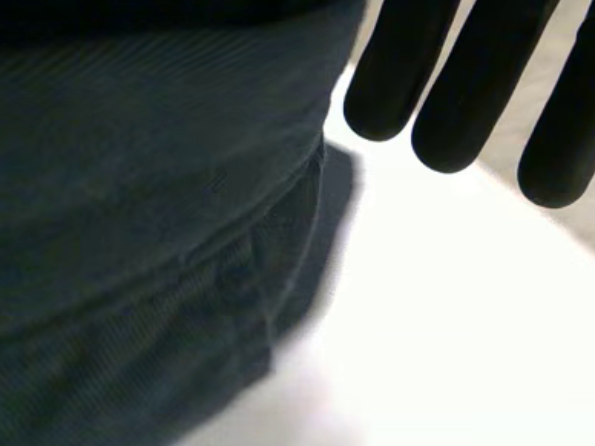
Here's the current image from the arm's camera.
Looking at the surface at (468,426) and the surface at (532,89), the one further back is the surface at (532,89).
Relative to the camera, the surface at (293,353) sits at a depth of 262 millimeters.
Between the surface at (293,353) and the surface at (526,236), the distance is 340 millimeters.
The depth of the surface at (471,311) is 365 millimeters.
